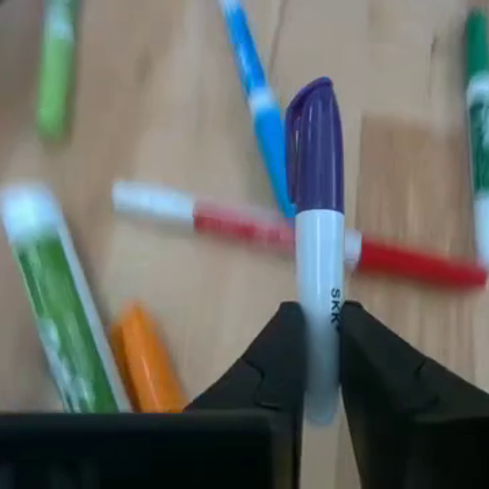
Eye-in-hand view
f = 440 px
### What's the overall length of the purple-capped marker at (314, 133) in cm?
8.5 centimetres.

### Using depth, how far is the purple-capped marker at (314, 133) from the blue marker at (266, 113) in cm?
7.1 centimetres.

### Before I do anything, I need to know how wide the purple-capped marker at (314, 133) is. Use cm.
1.1 centimetres.

### Compare the depth of the blue marker at (266, 113) and the purple-capped marker at (314, 133); which is closer to the camera?
The purple-capped marker.

